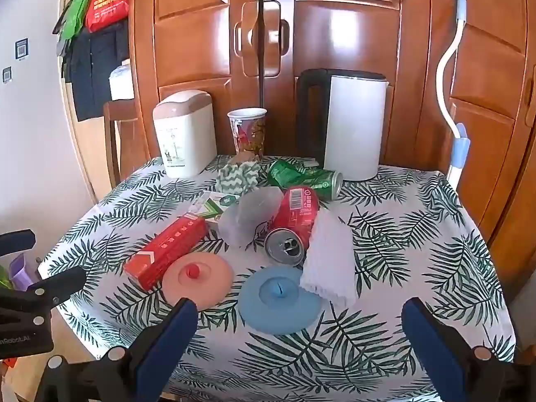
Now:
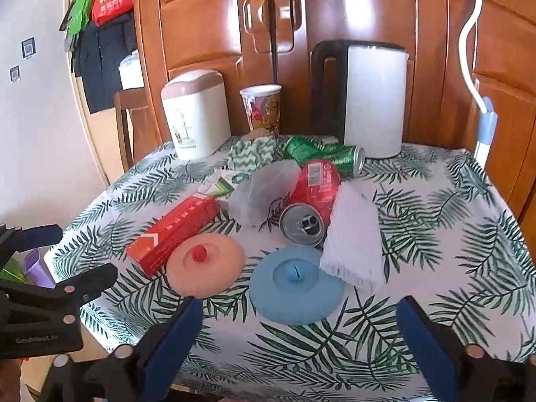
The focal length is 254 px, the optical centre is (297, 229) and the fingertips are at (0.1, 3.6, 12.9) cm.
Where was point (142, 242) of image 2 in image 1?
[139, 260]
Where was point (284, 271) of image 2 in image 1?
[269, 288]
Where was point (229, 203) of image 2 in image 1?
[219, 225]
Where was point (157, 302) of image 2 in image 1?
[155, 314]
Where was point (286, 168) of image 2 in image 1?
[270, 195]
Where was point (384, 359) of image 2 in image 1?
[356, 363]
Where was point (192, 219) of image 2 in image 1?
[185, 238]
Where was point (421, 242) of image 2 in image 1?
[391, 262]
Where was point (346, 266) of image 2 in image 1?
[323, 284]
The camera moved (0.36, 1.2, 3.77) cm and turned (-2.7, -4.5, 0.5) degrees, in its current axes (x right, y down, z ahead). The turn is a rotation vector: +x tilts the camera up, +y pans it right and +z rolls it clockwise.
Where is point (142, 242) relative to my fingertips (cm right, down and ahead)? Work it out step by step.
Match in image 1: (139, 260)
Lens distortion: too large to triangulate
Estimated depth ≈ 27.6 cm
Right of the camera ≈ -19.4 cm
Down from the camera ≈ 1.6 cm
From the fingertips = (right, down, depth) - fingertips = (-19.4, 1.6, 27.6) - (0.1, 3.6, 12.9) = (-19.5, -2.0, 14.7) cm
If I closed now, would that point be between the fingertips? no
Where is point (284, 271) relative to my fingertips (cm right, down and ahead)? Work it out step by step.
Match in image 1: (269, 288)
Lens distortion: small
With the camera's turn undone = (269, 288) rotated by (2.7, 4.5, -0.5) degrees = (290, 275)
Parallax in x = 290 - 284 = 6 px, too small to triangulate
Estimated depth ≈ 25.9 cm
Right of the camera = (x - centre x) · depth / focal length = (284 - 297) · 25.9 / 254 = -1.3 cm
Down from the camera = (y - centre y) · depth / focal length = (271 - 229) · 25.9 / 254 = 4.3 cm
From the fingertips = (right, down, depth) - fingertips = (-1.3, 4.3, 25.9) - (0.1, 3.6, 12.9) = (-1.4, 0.7, 13.0) cm
If I closed now, would that point be between the fingertips? no
